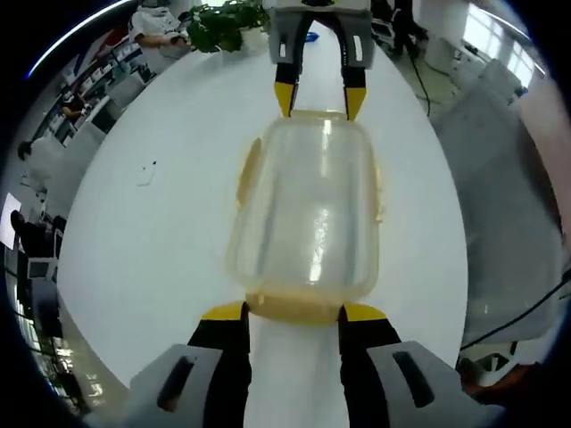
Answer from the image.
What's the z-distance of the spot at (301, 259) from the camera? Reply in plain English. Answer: Seen from the camera, the spot at (301, 259) lies at a depth of 18.2 cm.
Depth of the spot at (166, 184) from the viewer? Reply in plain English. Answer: Looking through the camera, the spot at (166, 184) is about 29.3 cm away.
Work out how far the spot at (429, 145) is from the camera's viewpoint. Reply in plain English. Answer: Seen from the camera, the spot at (429, 145) lies at a depth of 26.6 cm.
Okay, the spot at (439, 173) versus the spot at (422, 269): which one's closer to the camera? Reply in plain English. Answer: Of the spot at (422, 269) and the spot at (439, 173), the one nearer the lens is the spot at (422, 269).
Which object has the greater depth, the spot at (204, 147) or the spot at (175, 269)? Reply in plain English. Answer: Of the spot at (204, 147) and the spot at (175, 269), the one sitting further away is the spot at (204, 147).
